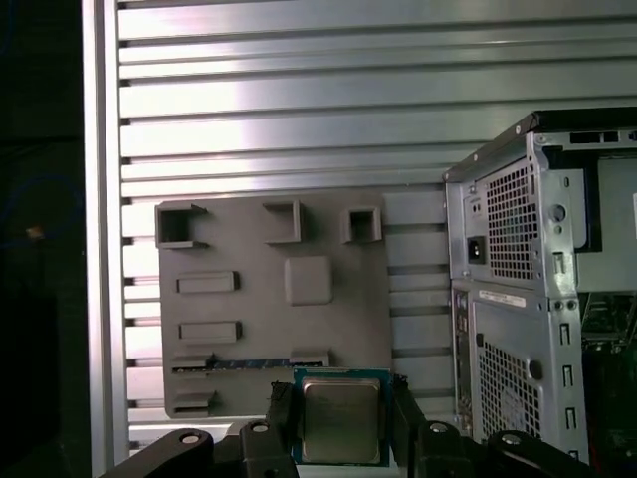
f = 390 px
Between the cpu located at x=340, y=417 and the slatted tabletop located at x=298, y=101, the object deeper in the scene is the slatted tabletop.
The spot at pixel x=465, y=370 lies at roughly 34.1 centimeters from the camera.
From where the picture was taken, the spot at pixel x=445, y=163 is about 38.5 centimeters away.
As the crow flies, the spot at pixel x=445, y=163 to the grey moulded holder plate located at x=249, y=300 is 23.2 centimeters.
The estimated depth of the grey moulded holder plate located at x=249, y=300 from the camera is 37.5 centimeters.
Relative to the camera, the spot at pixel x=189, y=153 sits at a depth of 38.9 centimeters.
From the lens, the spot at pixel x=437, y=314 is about 37.9 centimeters away.
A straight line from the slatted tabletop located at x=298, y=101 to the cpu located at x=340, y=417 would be 32.0 centimeters long.
